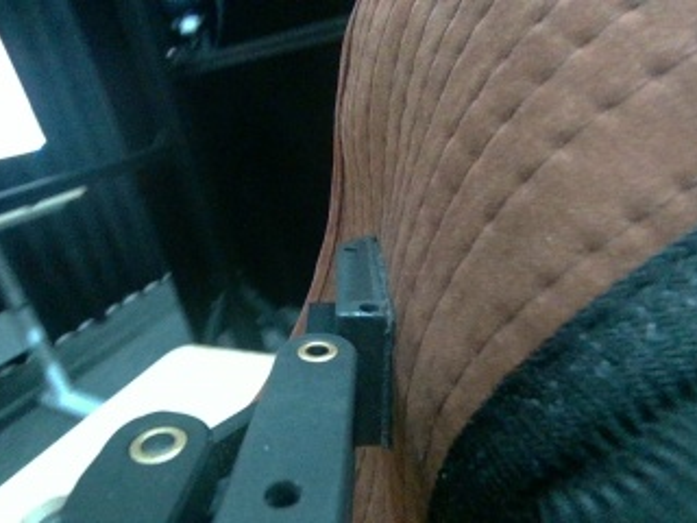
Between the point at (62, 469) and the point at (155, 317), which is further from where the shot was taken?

the point at (155, 317)

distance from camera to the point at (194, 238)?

1.48 m

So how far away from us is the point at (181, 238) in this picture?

1.48 m

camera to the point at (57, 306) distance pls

2.09 m

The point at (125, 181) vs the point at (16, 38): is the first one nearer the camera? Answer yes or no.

no

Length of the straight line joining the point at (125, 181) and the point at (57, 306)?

0.69 m

